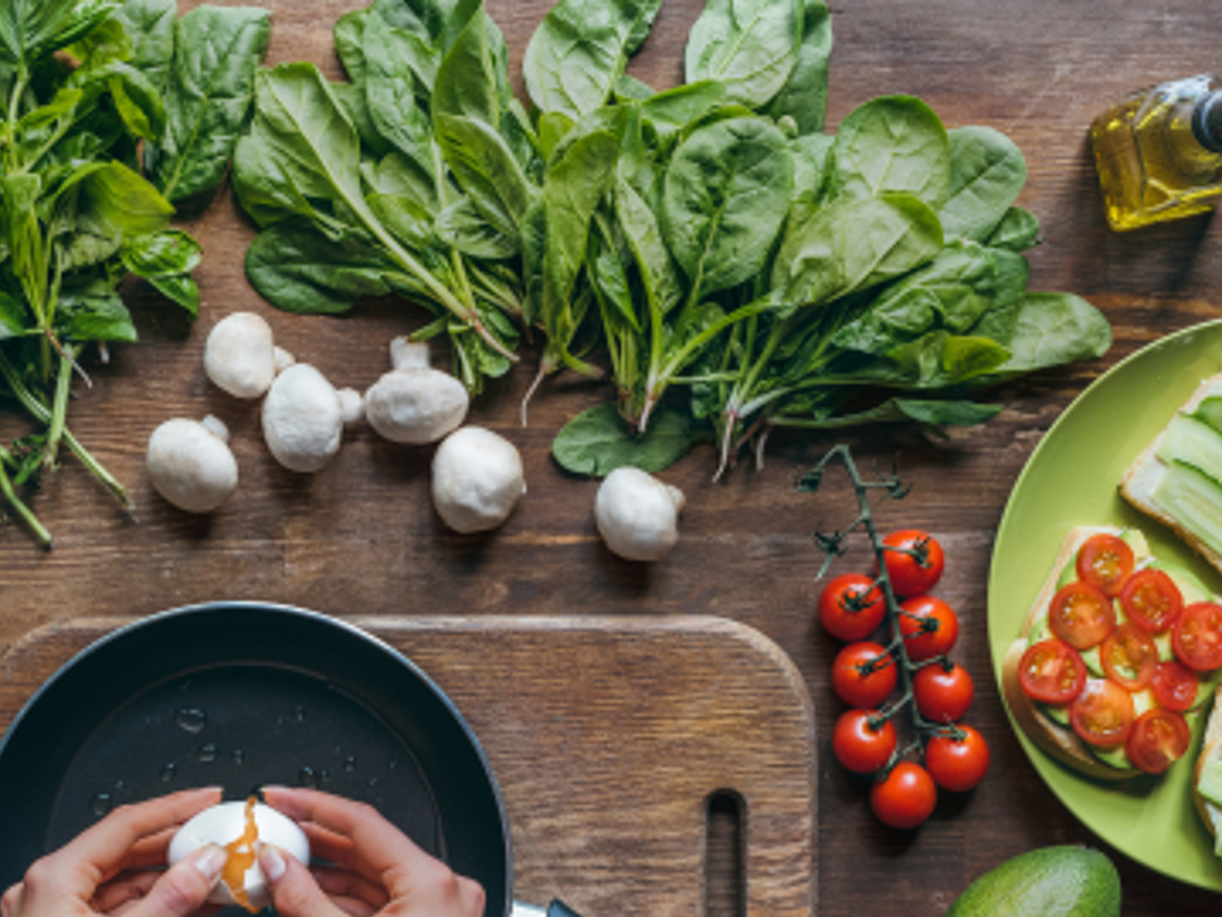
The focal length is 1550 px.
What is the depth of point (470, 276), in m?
0.716
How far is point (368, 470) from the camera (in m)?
0.722
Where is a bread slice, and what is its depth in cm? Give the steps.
Location: (1047, 725)
Endpoints: (1037, 745), (1121, 528)
Size in pixels = sqrt((1121 - 1037)**2 + (745 - 528)**2) = 233 px
Physical size ~ 10.5 cm
Distance from the camera = focal length * physical size / size in pixels = 1550 * 10.5 / 233 = 69.8 cm
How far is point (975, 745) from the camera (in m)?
0.705
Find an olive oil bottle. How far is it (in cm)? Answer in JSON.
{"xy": [1176, 151], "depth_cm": 70.4}
